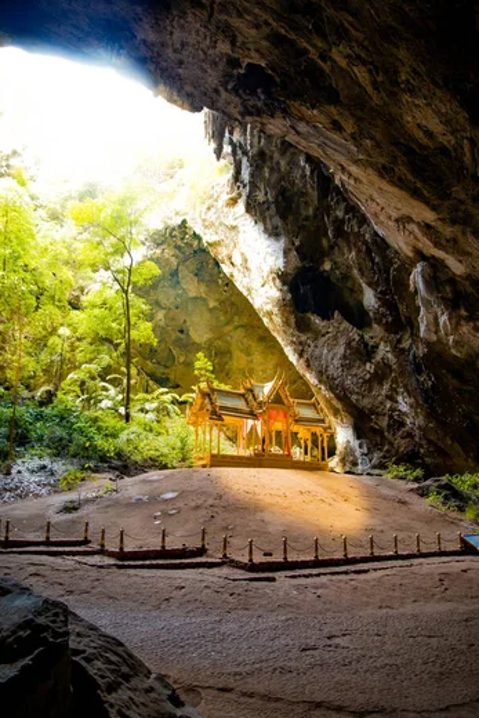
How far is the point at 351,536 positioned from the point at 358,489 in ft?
16.6

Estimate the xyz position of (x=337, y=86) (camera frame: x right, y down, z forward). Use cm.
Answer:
(185, -513, 917)

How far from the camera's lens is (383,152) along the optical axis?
9846mm

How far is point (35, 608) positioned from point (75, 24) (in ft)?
37.0

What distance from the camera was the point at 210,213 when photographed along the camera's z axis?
24.2 meters

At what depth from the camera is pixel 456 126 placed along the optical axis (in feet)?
26.9

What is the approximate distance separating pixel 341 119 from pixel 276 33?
196cm

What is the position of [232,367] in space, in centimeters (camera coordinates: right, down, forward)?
(-45, 60, 3193)

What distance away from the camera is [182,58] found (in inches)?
417

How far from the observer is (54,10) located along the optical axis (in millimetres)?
9511

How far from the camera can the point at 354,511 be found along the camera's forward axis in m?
13.0

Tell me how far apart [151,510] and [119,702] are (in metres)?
9.27

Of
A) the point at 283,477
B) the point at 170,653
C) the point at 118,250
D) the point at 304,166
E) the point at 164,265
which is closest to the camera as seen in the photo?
the point at 170,653

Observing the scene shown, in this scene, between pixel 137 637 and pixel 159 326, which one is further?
pixel 159 326

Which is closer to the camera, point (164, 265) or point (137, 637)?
point (137, 637)

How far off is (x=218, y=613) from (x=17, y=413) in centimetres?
1429

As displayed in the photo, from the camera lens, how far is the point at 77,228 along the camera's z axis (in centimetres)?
2733

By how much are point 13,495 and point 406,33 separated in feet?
45.1

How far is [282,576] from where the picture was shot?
297 inches

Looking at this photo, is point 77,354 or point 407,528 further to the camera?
point 77,354

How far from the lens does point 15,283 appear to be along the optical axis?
17.5 meters

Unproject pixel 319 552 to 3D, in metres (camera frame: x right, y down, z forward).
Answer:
(1.55, 3.76, 9.25)

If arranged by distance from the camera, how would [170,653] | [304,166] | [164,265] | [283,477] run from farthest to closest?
1. [164,265]
2. [304,166]
3. [283,477]
4. [170,653]
